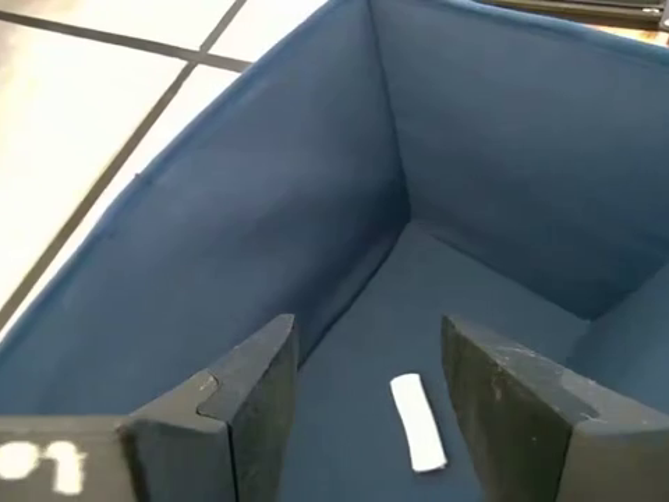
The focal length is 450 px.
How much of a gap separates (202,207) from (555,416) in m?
0.266

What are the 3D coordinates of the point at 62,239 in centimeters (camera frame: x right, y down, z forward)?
(-108.5, -4.7, 177.9)

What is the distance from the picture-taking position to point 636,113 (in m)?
0.235

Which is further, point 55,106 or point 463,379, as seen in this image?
point 55,106

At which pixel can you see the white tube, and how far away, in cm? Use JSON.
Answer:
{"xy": [417, 417], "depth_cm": 38.7}

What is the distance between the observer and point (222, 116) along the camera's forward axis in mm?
280

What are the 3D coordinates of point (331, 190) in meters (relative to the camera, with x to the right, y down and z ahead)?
(-0.003, -0.050, 0.371)

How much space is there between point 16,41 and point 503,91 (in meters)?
3.219

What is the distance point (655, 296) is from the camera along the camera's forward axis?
0.286 metres

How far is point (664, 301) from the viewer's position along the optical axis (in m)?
0.267

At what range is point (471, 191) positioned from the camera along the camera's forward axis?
1.235 feet

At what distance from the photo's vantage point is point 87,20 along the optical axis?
2501mm

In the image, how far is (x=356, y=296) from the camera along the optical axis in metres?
0.460

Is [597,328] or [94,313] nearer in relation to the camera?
[94,313]

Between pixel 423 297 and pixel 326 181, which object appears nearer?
pixel 326 181

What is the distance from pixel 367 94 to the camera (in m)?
0.344

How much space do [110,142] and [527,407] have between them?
221.7 cm

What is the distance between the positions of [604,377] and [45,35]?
317.5 centimetres
